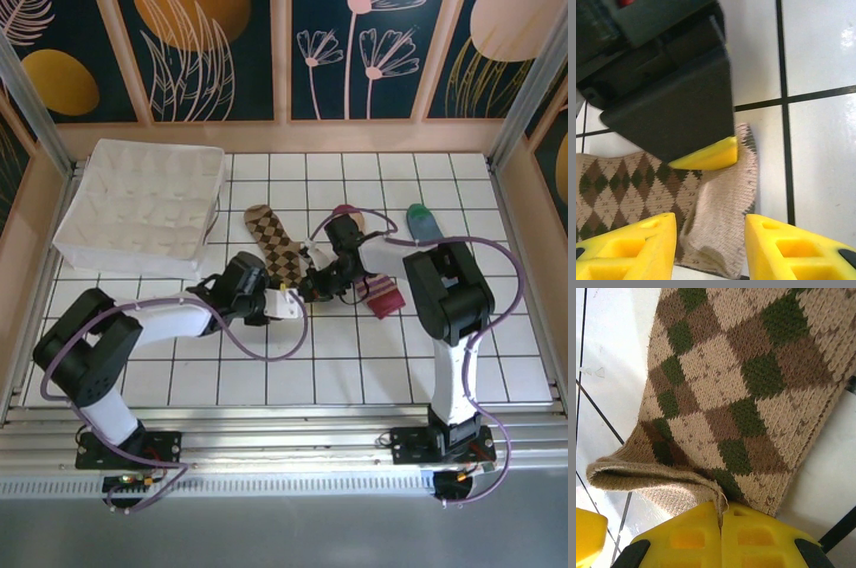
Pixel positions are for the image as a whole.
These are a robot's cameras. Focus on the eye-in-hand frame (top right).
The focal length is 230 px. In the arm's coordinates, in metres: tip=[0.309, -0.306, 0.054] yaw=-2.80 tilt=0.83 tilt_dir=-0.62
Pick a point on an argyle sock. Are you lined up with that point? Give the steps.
Argyle sock: at (608, 181)
Going straight down, the gripper lands at: (749, 214)
Gap right in the image ≈ -0.122 m
Gap up in the image ≈ 0.019 m
Image right, in the arm's axes = (cos(yaw), sin(yaw)) = (cos(-2.80), sin(-2.80)) = (-0.942, -0.335)
Image up, in the arm's axes = (-sin(yaw), cos(yaw)) = (0.335, -0.942)
Move = gap right × image right + gap up × image up = -0.122 × (-0.942, -0.335) + 0.019 × (0.335, -0.942) = (0.121, 0.023) m
New position = tip + move = (0.309, -0.306) + (0.121, 0.023) = (0.430, -0.283) m
Distance to move = √(0.121² + 0.023²) = 0.123 m
Lined up (within 0.02 m)? 0.123 ≥ 0.02, so no
